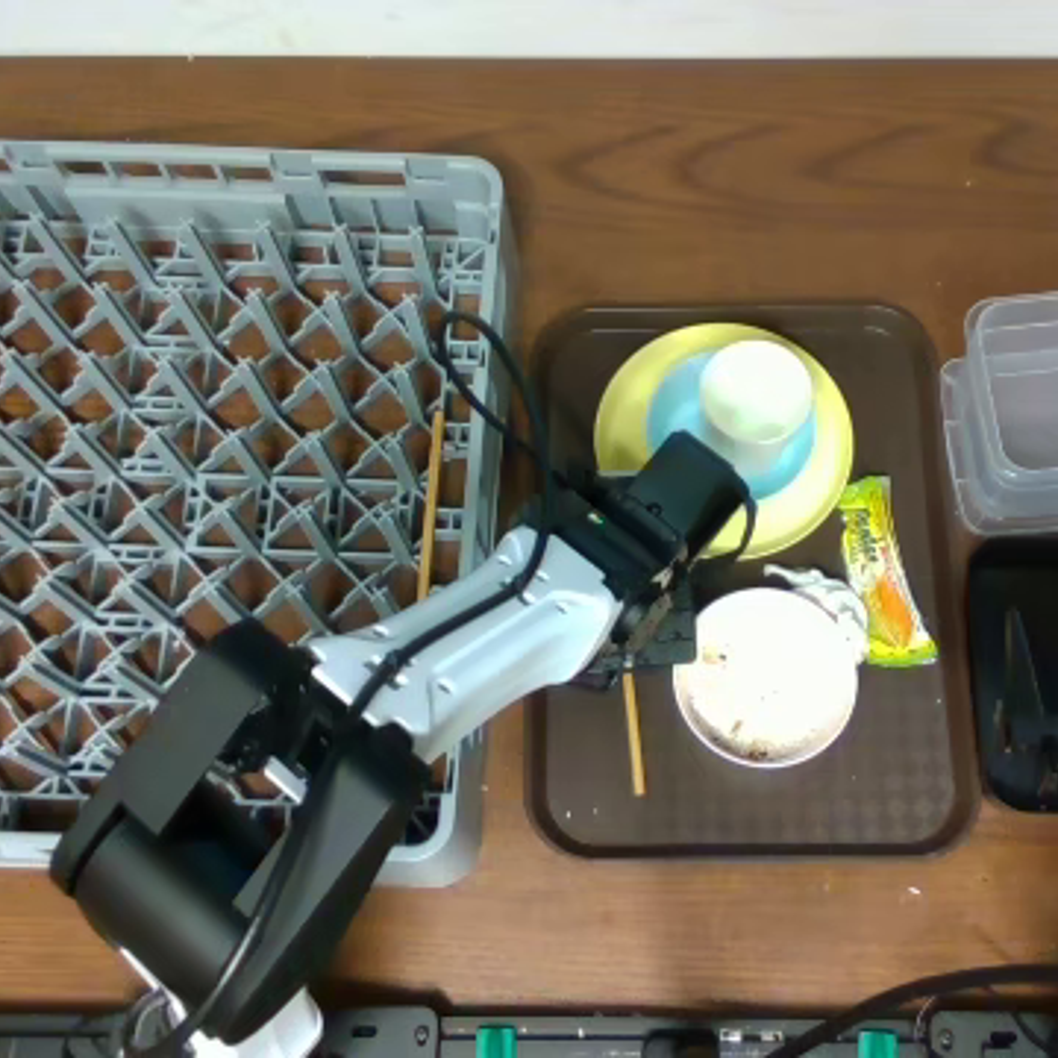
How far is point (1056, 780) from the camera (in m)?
0.725
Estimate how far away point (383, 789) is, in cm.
44.8
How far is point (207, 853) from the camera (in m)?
0.470
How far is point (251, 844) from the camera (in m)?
0.481
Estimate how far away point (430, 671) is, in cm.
51.0
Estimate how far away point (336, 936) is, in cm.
49.9
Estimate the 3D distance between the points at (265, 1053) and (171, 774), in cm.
24.2
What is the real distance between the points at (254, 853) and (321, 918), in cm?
3.7
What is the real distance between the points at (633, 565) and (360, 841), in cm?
23.1
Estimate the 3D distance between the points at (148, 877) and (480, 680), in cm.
14.1
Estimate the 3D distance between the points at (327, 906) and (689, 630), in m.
0.389
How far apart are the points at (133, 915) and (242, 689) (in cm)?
8.7
